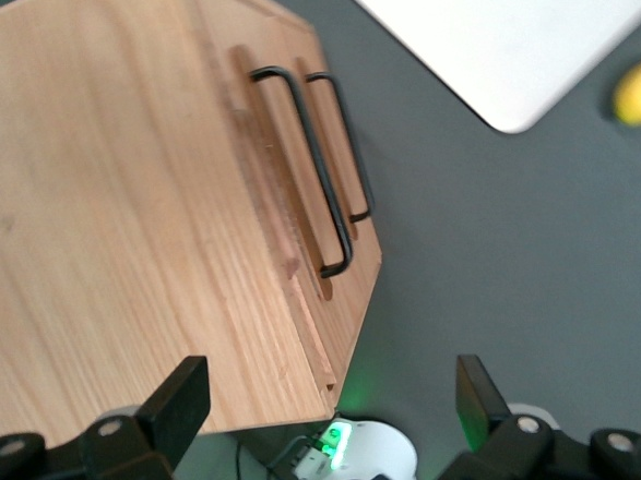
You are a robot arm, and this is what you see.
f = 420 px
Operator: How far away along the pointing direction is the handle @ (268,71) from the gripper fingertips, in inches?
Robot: 7.0 in.
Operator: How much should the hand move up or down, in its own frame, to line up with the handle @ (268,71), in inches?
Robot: Up: 5.6 in.
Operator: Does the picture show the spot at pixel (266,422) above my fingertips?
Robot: No.
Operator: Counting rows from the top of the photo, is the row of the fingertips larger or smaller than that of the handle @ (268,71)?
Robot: Larger.
